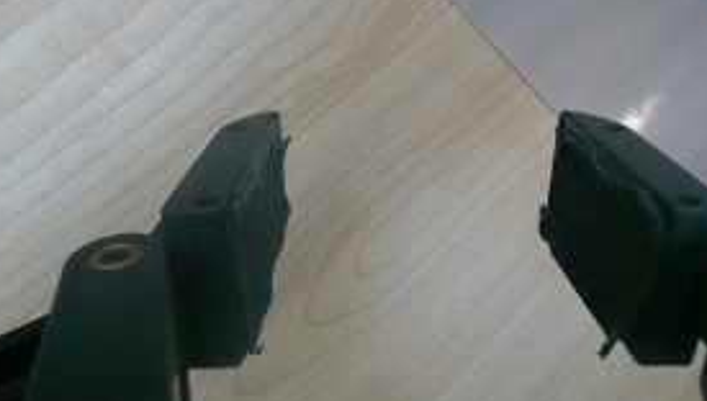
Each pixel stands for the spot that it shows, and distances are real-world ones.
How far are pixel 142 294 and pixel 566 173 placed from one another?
7.5 centimetres

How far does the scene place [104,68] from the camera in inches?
7.14

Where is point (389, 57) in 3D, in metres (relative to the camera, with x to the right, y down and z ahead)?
(0.013, -0.049, 0.190)

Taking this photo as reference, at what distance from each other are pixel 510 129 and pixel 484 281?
0.175ft

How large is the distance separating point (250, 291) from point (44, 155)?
125mm

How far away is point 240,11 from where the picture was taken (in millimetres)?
187

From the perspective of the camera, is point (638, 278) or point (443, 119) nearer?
point (638, 278)

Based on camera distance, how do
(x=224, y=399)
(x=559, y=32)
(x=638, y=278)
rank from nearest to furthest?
(x=638, y=278) < (x=224, y=399) < (x=559, y=32)

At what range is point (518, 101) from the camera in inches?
7.62

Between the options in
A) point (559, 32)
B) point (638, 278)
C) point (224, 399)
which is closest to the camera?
point (638, 278)

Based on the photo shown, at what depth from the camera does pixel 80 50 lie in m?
0.181

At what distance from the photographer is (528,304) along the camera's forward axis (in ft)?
0.616

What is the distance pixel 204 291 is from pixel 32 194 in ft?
0.403

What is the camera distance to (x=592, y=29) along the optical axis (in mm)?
198

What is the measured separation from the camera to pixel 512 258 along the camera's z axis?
0.189 m

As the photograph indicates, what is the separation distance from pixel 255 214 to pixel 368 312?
10.1 cm

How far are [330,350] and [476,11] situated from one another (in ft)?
0.417

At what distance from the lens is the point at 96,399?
0.055m

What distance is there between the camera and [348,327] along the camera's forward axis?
0.597ft

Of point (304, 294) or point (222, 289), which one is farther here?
point (304, 294)

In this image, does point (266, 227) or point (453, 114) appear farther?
point (453, 114)

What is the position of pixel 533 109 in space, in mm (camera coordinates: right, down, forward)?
(64, -32, 194)

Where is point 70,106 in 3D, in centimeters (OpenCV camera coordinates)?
(-8.9, -3.0, 17.9)
